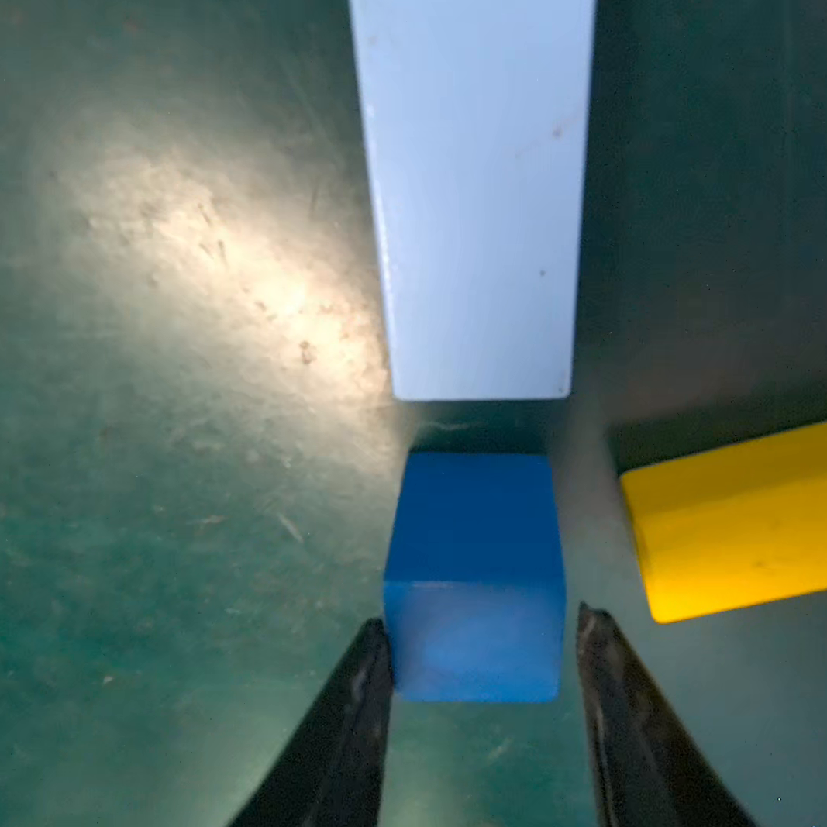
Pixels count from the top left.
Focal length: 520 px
To set a block down between the dark blue cube located at x=475, y=536 and the yellow block located at x=797, y=501 in the image, which side of the yellow block located at x=797, y=501 should it go on, right or left?

Left.

Sweeping the light blue block located at x=475, y=164 farther from the yellow block located at x=797, y=501: fingers go on which side of the light blue block located at x=475, y=164, left or right, in the camera view?

Right.

